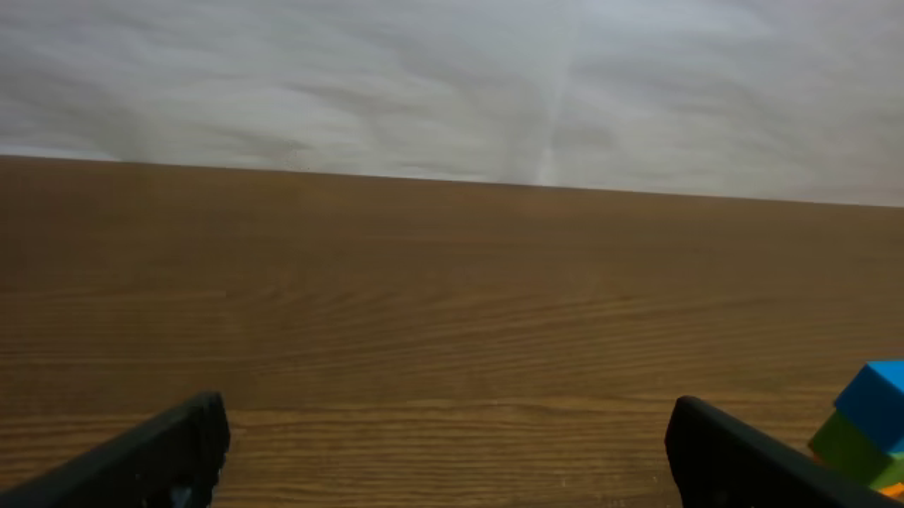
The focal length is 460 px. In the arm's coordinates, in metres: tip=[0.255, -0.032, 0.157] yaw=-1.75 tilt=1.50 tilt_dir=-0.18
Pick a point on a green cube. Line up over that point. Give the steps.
Green cube: at (845, 450)
Going straight down, the gripper lands: below the picture
Error right in the picture ~ 0.205 m
Error up in the picture ~ 0.082 m
Picture right, in the arm's axes = (cos(yaw), sin(yaw)) = (cos(-1.75), sin(-1.75)) = (-0.178, -0.984)
Picture up, in the arm's axes = (-sin(yaw), cos(yaw)) = (0.984, -0.178)
Move = error right * picture right + error up * picture up = 0.205 * (-0.178, -0.984) + 0.082 * (0.984, -0.178) = (0.044, -0.216) m
Goal = tip + move = (0.255, -0.032) + (0.044, -0.216) = (0.299, -0.248) m
Distance to move = sqrt(0.044**2 + (-0.216)**2) = 0.220 m
Already lined up (within 0.02 m)? 0.220 >= 0.02, so no
